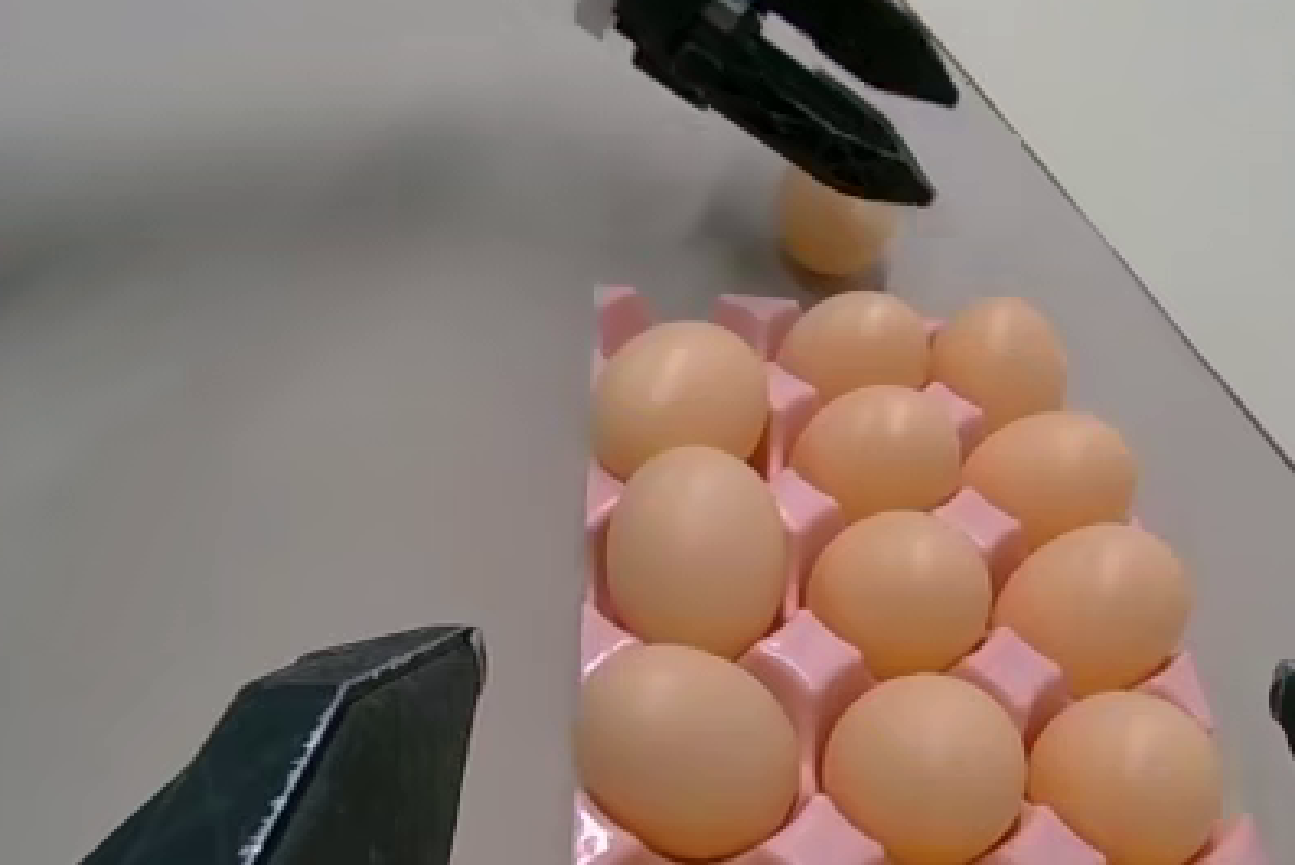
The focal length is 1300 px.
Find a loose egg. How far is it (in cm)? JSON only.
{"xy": [833, 223], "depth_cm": 40.9}
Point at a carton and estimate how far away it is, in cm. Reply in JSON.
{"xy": [820, 860], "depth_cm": 23.8}
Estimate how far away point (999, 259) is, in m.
0.461
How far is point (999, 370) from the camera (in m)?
0.353
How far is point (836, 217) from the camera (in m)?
0.409
